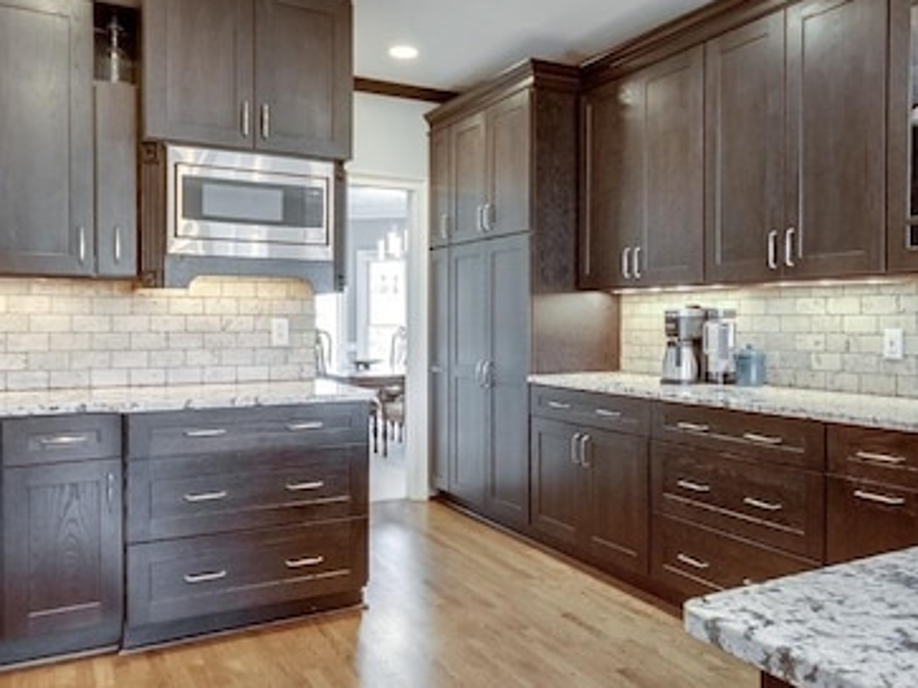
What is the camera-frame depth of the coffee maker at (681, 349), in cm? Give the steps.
Edges: (686, 305), (683, 384)
Actual span across the line of sight ≈ 36.4 cm
Apparent span = √((686 - 683)² + (384 - 305)²) = 79 px
Focal length ≈ 890 px
Distance from the camera = focal length × actual span / apparent span = 890 × 36.4 / 79 = 410.1 cm
